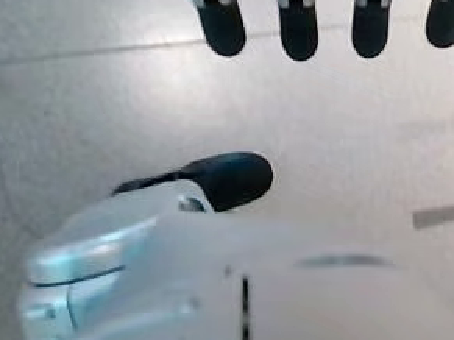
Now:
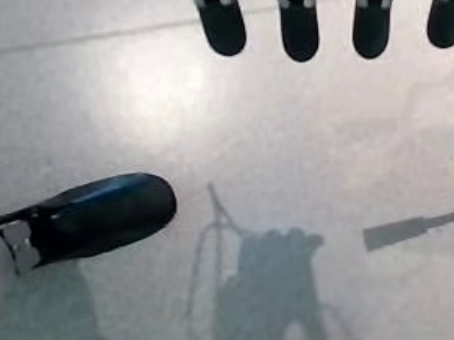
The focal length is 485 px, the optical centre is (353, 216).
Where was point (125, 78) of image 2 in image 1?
[238, 75]
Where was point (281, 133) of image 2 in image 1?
[354, 128]
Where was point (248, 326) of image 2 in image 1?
hidden
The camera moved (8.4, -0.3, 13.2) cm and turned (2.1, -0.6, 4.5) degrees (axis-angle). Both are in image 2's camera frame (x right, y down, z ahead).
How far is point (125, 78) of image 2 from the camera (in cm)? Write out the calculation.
Same point in image 1: (238, 75)
Lens distortion: small
Without the rotation = (238, 75) rotated by (-2.1, 0.6, -4.5) degrees = (235, 103)
Parallax in x = 235 - 125 = 110 px
Pixels from centre = 235 - 353 = -118 px
Depth = (focal length * move right - pixels from centre * move ahead) / parallax = (485 * 8.4 - (-118) * 13.2) / 110 = (4074 - (-1557.6)) / 110 = 5631.6 / 110 = 51.2 cm
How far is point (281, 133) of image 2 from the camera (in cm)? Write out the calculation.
Same point in image 1: (354, 128)
Lens distortion: small
Without the rotation = (354, 128) rotated by (-2.1, 0.6, -4.5) degrees = (353, 146)
Parallax in x = 353 - 281 = 72 px
Pixels from centre = 353 - 353 = 0 px
Depth = (focal length * move right - pixels from centre * move ahead) / parallax = (485 * 8.4 - 0 * 13.2) / 72 = (4074 - 0) / 72 = 4074 / 72 = 56.6 cm
